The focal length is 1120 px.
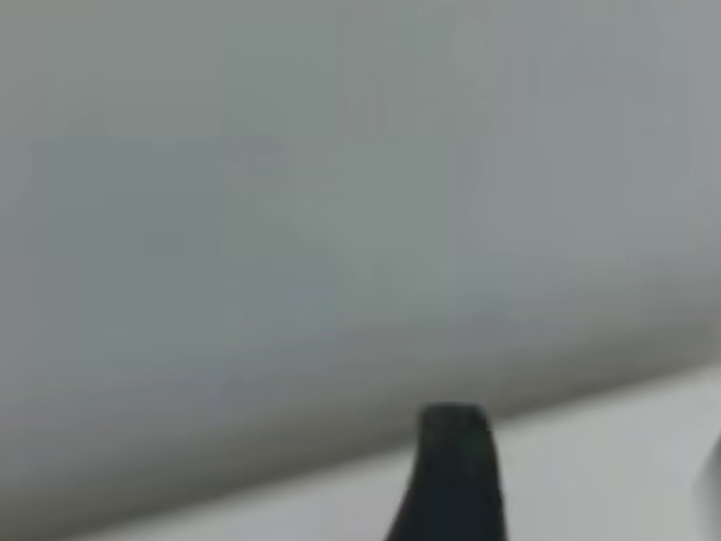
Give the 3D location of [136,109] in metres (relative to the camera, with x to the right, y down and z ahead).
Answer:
(-0.084, -0.060, 0.418)

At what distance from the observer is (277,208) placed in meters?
0.491

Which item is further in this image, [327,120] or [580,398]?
[580,398]

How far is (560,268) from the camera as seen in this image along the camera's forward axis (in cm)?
63.0

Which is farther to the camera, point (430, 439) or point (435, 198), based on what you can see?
point (435, 198)

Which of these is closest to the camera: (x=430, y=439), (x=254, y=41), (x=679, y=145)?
(x=430, y=439)

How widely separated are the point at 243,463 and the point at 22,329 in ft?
0.601

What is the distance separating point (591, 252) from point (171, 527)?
27.3 cm

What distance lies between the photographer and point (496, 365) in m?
0.675

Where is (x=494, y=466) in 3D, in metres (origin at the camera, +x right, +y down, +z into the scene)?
(0.013, 0.019, 0.109)

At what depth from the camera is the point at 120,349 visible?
51.3 cm

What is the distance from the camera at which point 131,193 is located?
1.467 feet

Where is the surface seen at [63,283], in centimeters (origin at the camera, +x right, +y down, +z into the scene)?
(-12.4, 0.5, 46.7)

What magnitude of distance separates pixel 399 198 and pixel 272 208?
6.7 centimetres

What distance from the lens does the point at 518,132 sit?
0.526 metres

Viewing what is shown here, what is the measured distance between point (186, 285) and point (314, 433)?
16.7cm

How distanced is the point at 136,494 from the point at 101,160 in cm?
23.3

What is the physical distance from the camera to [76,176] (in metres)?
0.429

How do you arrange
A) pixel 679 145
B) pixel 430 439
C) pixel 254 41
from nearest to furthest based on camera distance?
pixel 430 439, pixel 254 41, pixel 679 145

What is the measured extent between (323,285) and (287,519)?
117 mm

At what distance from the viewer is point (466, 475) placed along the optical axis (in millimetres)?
108

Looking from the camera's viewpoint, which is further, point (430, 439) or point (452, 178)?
point (452, 178)

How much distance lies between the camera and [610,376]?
0.748 m
